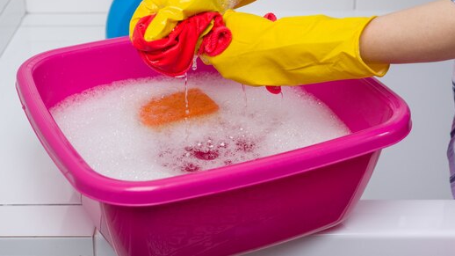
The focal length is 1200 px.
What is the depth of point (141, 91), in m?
1.73
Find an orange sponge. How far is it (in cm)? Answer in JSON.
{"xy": [176, 107], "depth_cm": 166.8}
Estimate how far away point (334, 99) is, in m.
1.66
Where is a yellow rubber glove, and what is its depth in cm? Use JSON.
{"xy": [292, 49], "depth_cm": 146.7}
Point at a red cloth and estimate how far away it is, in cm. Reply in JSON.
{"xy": [182, 42], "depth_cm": 149.1}
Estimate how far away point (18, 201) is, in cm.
160.0
